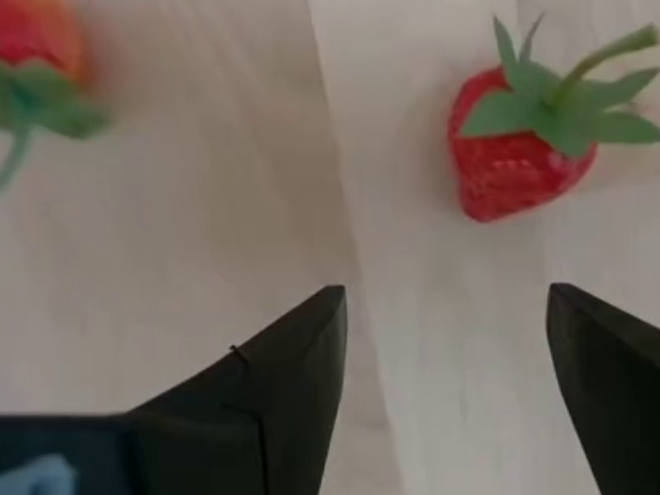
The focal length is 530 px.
Prompt: To grab the green stem at pixel (20,142), do I steer left or right?
Response: left

Prompt: To grab the strawberry at pixel (532,140), do I steer left or right?
Response: right

Prompt: What forward advance puts the fingertips level with the green stem at pixel (20,142)?
Response: 2.0 centimetres

Prompt: What's the tool-frame vertical offset between the gripper's line and the green stem at pixel (20,142)?
Response: up 3.0 centimetres

Prompt: How far in front of the end effector tip, along its axis, is the strawberry at pixel (532,140)?
Response: 1.6 centimetres

